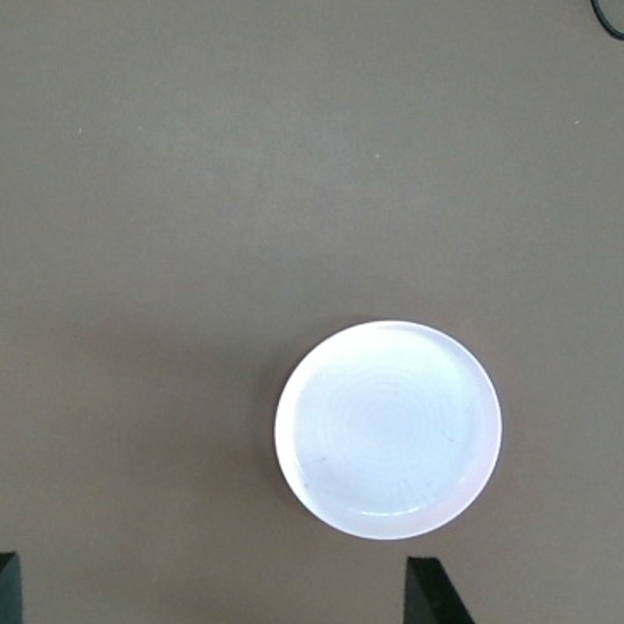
Q: What is the remaining forward travel for the fingers to reach the plate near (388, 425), in cm?
A: Roughly 38.2 centimetres.
Q: how far sideways is the plate from the tool tip
(Unit: cm)
A: It's 12.0 centimetres right.
